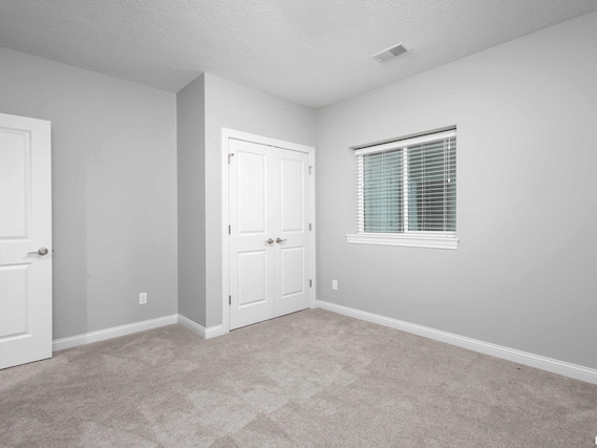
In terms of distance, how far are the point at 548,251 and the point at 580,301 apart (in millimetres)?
417

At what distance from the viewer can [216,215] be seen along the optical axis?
10.5 feet

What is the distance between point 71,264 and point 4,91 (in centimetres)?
163

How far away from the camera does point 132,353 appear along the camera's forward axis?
2.72 m

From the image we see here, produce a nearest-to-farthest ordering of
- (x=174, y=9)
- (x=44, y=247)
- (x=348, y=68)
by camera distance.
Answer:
1. (x=174, y=9)
2. (x=44, y=247)
3. (x=348, y=68)

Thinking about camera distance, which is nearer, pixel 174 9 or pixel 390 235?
pixel 174 9

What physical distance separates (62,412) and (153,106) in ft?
9.80

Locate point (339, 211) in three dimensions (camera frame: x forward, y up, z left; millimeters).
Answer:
(3976, 168, -540)

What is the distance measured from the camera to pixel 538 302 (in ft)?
8.14

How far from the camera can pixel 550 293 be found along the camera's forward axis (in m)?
2.43

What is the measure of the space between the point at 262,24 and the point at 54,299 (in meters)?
3.10

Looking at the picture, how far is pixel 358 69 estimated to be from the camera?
10.1 feet

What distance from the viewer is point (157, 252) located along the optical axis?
3.44 meters

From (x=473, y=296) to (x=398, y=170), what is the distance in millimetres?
1538

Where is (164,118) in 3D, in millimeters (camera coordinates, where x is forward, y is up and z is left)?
(3490, 1247, 1582)

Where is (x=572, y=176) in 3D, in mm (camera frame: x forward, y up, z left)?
(2338, 364, -2108)

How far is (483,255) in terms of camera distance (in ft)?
9.06

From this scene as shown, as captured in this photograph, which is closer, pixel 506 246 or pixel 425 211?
pixel 506 246

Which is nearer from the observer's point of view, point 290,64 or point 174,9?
point 174,9

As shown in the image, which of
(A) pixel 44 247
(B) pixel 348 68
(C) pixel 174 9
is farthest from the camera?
(B) pixel 348 68

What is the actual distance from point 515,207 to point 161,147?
3653 mm

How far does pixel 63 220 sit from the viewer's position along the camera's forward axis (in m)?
2.86

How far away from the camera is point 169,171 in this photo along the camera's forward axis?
3.53 meters
